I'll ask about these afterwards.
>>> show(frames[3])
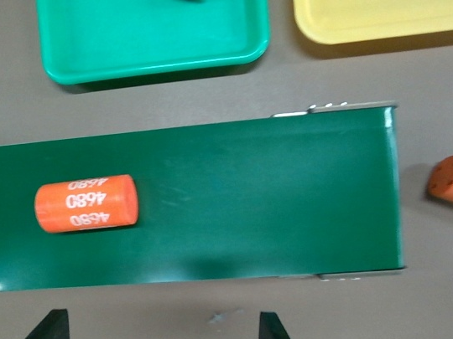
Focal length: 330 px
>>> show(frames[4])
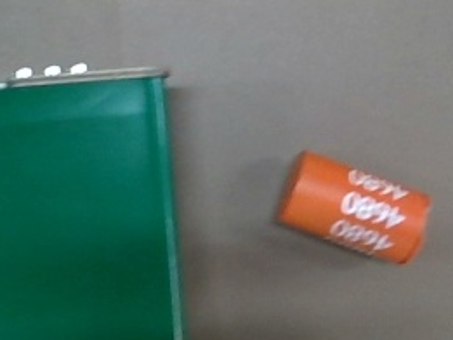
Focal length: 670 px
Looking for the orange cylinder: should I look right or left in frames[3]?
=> left
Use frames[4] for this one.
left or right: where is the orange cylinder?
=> right
